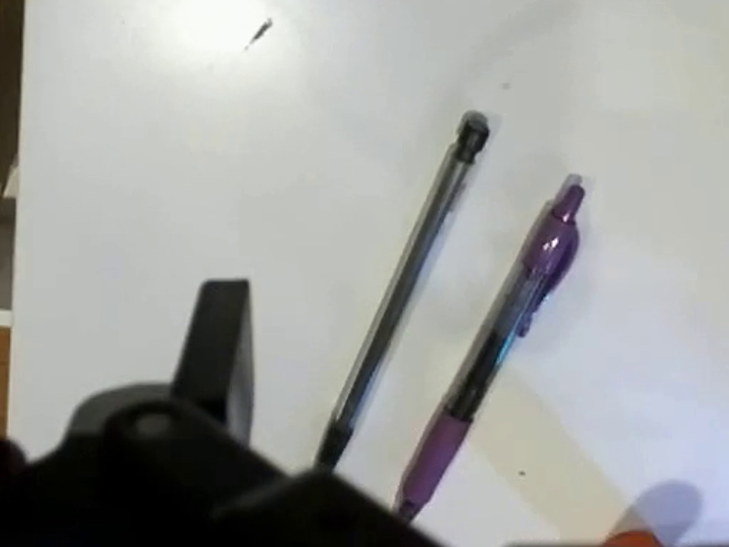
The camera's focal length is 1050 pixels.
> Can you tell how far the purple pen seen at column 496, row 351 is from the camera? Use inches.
Its depth is about 13.5 in.
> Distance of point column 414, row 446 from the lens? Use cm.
Somewhere near 37.1 cm.
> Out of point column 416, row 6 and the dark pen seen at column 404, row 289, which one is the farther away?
The dark pen seen at column 404, row 289, I'd say.
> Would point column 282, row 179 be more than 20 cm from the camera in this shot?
Yes
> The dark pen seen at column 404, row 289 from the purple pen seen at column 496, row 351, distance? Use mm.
Close to 37 mm.
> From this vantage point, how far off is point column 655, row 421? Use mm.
It's about 373 mm away.
